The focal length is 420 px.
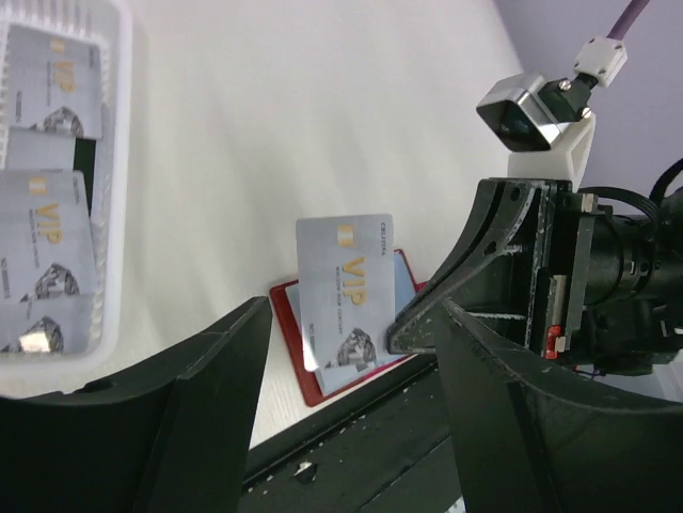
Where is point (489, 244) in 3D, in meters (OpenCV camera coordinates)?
(0.079, -0.007, 0.231)

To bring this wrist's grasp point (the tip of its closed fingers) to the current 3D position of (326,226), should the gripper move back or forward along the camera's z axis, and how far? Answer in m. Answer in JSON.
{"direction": "forward", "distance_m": 0.069}

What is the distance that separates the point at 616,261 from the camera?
0.235 meters

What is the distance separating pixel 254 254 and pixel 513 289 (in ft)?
0.675

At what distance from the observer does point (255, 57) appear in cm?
40.3

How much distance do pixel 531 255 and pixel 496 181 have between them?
50 mm

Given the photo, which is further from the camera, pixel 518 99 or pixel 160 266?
pixel 160 266

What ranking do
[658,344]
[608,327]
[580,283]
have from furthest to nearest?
[608,327] > [658,344] > [580,283]

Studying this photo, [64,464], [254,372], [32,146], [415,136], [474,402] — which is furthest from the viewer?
[415,136]

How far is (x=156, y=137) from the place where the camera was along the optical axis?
0.329 m

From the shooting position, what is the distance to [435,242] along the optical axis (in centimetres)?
47.1

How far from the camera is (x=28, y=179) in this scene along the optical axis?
0.268 m

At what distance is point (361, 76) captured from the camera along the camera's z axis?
1.564 feet

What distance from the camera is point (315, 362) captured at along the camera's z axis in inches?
9.15

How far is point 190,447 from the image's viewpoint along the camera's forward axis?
0.080 metres

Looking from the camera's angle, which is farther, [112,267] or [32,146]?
[32,146]

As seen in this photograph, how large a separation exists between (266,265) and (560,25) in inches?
26.40

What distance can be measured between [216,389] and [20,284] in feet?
0.765

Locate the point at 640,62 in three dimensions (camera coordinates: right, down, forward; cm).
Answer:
(44.3, -29.3, 62.1)

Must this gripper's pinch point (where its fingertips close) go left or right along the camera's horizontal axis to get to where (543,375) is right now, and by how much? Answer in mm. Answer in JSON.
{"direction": "right", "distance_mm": 38}

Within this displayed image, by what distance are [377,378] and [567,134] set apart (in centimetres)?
25.4

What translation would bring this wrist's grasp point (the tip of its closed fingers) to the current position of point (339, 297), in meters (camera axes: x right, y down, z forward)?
(-0.005, 0.003, 0.077)

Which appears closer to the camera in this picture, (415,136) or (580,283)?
(580,283)

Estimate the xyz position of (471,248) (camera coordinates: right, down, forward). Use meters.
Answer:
(0.073, -0.005, 0.245)

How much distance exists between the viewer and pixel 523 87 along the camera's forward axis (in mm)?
225

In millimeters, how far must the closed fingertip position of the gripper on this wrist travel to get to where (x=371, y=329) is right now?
89

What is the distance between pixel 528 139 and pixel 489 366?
0.640ft
